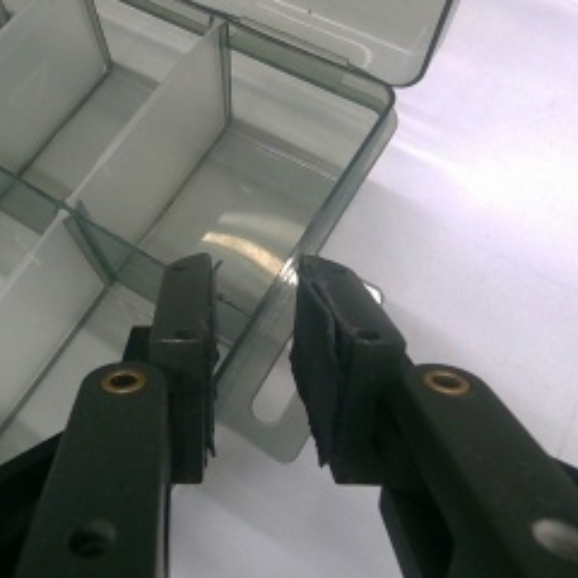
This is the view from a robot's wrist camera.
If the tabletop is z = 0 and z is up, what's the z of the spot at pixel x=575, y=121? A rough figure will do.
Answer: 0 inches
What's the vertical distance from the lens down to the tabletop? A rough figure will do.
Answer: 5 inches
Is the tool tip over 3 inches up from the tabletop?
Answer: no
